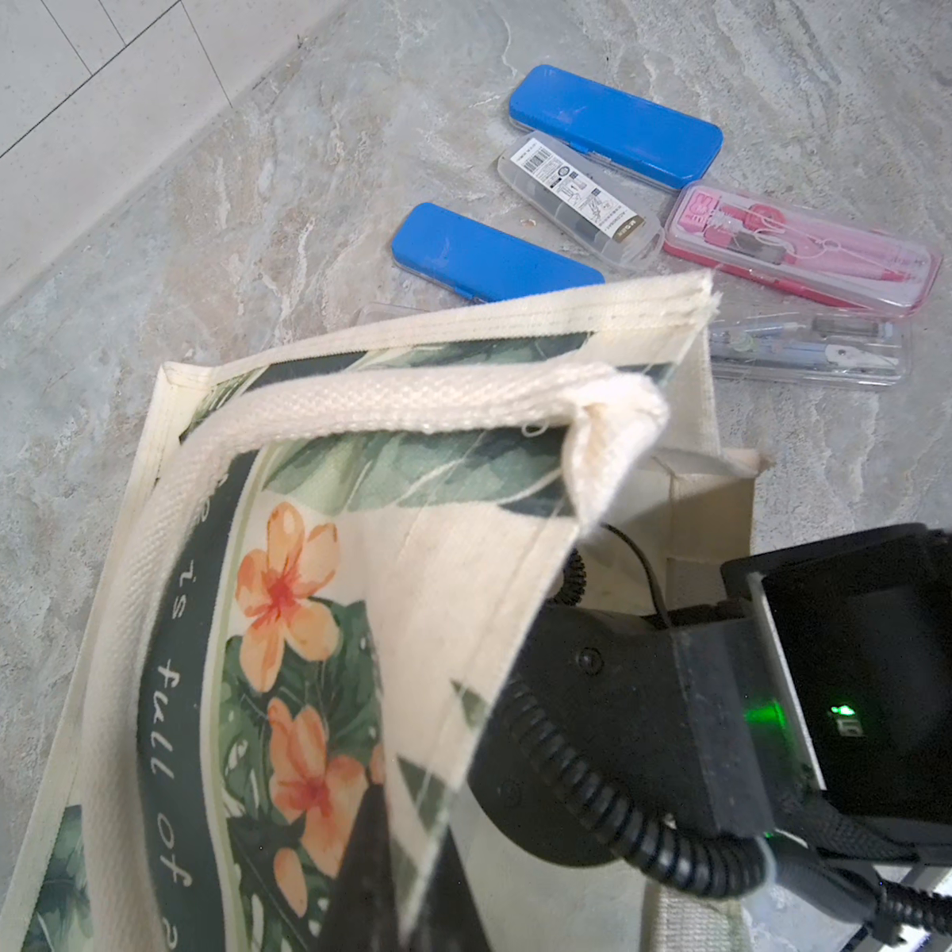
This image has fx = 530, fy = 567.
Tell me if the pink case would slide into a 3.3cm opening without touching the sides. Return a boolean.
False
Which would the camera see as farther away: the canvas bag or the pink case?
The pink case
